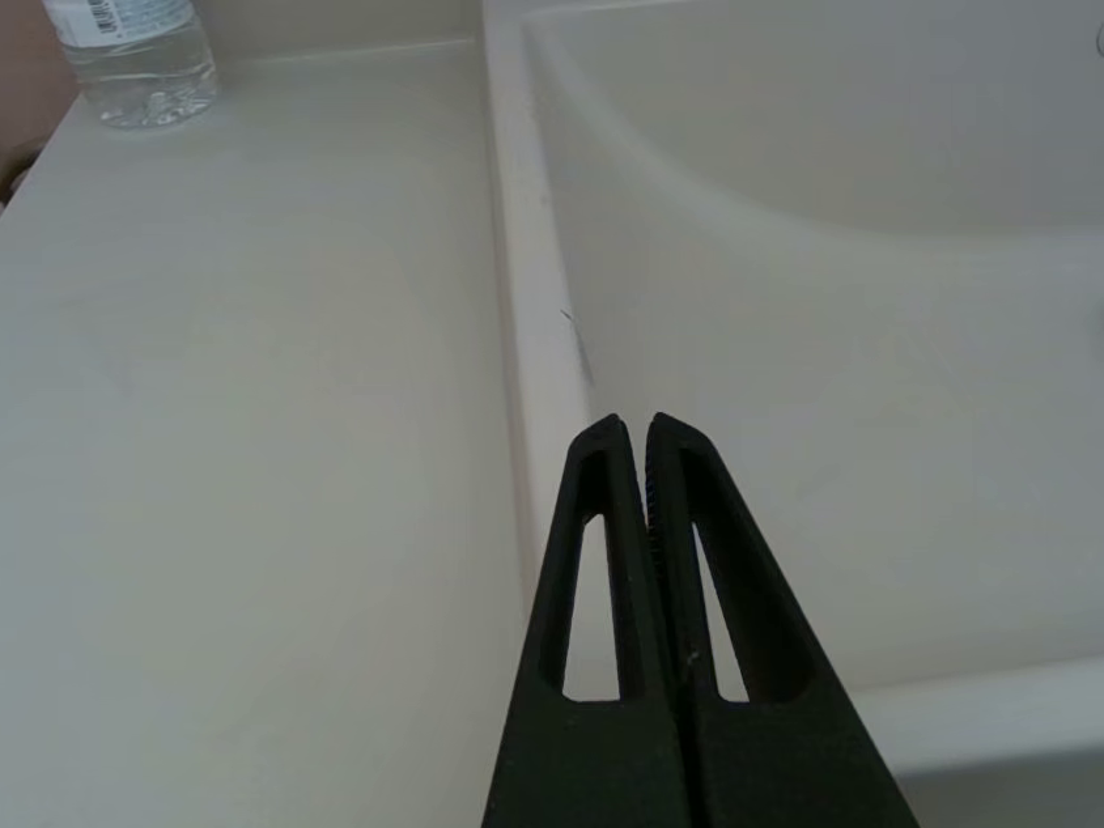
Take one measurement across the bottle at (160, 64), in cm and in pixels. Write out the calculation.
True size: about 7.1 cm
Endpoints: (71, 64), (213, 64)
Size in pixels = 213 - 71 = 142 px
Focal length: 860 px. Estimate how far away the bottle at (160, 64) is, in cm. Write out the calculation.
Depth = focal length * true size / size in pixels = 860 * 7.1 / 142 = 43.0 cm
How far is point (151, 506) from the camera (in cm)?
31.4
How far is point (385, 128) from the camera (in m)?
0.475
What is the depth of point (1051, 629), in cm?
27.9
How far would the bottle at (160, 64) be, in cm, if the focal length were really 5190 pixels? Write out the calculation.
Depth = focal length * true size / size in pixels = 5190 * 7.1 / 142 = 259.5 cm
